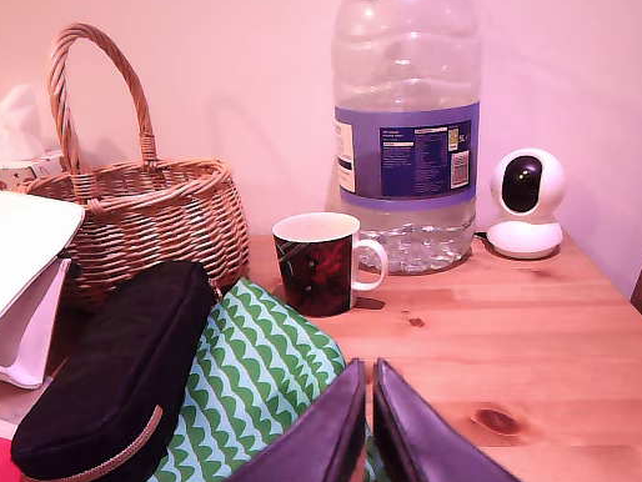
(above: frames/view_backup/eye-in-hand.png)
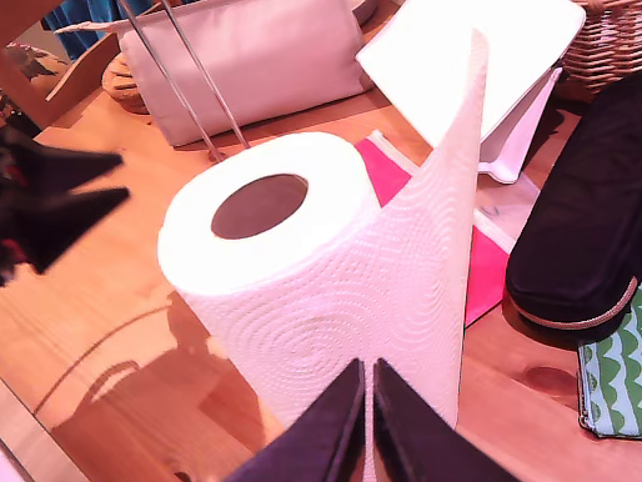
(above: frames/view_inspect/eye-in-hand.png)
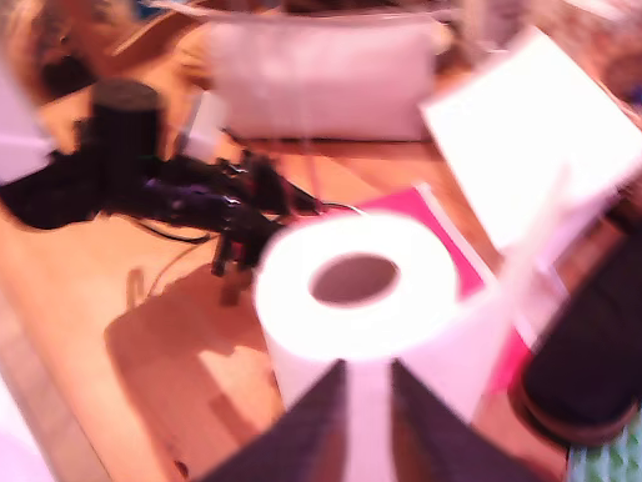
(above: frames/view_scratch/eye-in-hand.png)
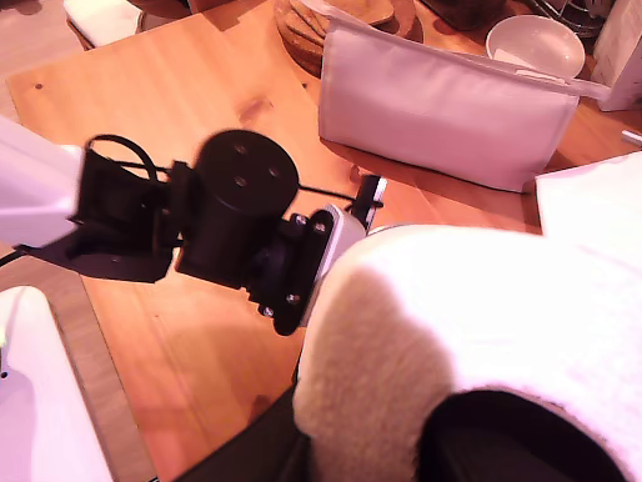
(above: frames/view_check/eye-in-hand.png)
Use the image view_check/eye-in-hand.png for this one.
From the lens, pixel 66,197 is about 33.2 cm away.
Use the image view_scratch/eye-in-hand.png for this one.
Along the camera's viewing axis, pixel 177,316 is 54.0 cm out.
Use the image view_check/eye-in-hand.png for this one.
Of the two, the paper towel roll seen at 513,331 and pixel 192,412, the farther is pixel 192,412.
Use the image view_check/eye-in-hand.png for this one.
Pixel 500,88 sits 55.9 cm from the camera.
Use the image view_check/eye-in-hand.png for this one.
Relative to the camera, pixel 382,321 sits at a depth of 9.0 cm.
